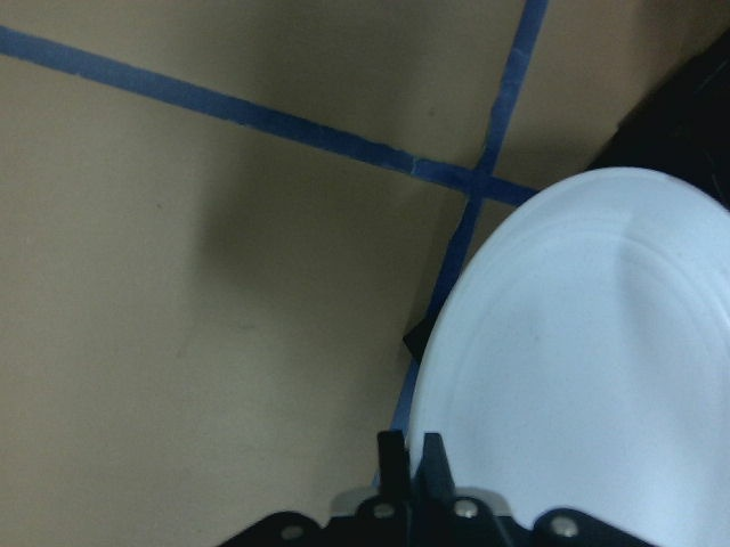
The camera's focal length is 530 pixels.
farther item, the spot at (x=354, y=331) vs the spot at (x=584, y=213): spot at (x=354, y=331)
